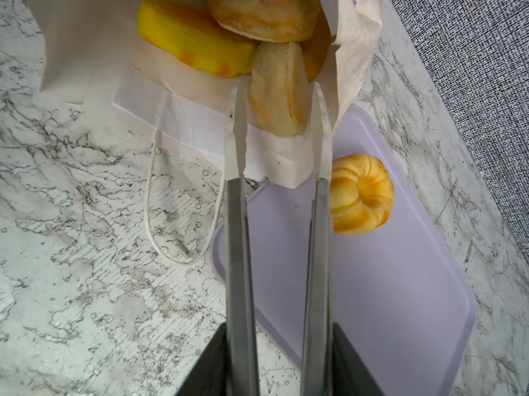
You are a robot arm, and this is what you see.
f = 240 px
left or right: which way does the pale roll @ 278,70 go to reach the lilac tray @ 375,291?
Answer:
Right
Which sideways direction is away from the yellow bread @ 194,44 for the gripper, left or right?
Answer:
Right
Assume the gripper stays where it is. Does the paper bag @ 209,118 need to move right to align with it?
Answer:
Yep
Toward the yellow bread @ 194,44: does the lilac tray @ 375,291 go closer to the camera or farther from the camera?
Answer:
Closer
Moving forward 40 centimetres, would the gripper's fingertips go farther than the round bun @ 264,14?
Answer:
Yep
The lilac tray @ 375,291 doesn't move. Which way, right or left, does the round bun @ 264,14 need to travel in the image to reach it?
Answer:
Right
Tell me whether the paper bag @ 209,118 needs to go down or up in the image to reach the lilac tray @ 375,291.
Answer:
Down
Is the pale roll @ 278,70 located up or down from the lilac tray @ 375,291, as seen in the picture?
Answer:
Up
